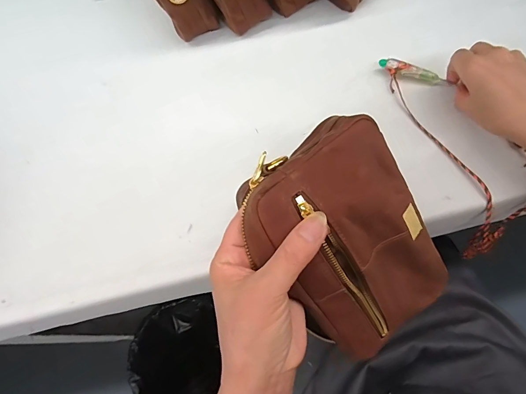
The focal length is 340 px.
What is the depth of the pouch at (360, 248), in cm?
27.0
